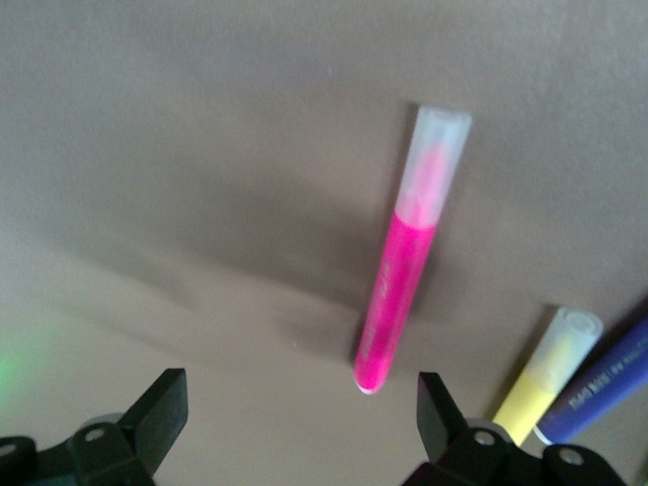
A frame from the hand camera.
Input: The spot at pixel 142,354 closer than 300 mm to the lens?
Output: Yes.
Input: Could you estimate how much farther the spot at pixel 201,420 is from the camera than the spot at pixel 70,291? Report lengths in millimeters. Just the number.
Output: 52
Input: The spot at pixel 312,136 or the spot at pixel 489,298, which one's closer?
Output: spot at pixel 312,136
